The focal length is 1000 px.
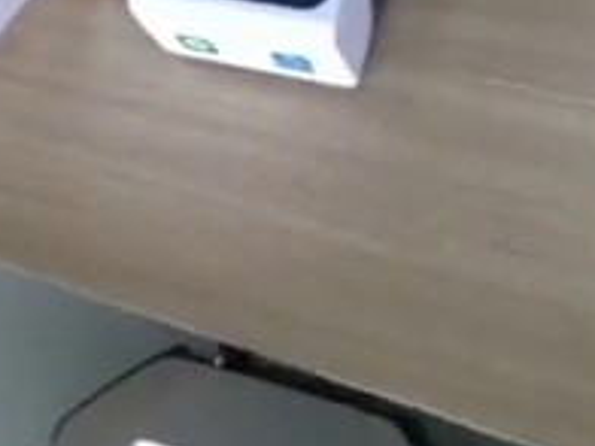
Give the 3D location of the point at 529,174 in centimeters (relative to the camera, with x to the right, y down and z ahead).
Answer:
(9.0, -2.0, 40.9)

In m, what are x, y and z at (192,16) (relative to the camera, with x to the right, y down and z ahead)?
(-0.043, -0.084, 0.402)

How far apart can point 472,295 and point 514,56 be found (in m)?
0.099

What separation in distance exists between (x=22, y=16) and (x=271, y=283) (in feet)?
0.620

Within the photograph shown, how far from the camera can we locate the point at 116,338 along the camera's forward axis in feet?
3.878

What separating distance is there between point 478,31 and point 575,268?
4.09 inches

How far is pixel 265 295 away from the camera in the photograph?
427 millimetres

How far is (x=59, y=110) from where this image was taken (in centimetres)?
46.8

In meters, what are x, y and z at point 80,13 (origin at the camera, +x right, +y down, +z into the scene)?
(-0.106, -0.103, 0.475)

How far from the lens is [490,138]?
41.4 cm

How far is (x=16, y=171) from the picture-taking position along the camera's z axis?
1.536 feet

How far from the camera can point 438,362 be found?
0.405 metres

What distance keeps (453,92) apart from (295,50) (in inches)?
2.68

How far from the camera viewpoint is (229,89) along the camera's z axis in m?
0.447

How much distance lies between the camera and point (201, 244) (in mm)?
437

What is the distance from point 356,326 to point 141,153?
126mm

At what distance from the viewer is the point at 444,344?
0.406m

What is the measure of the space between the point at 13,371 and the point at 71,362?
0.082 metres
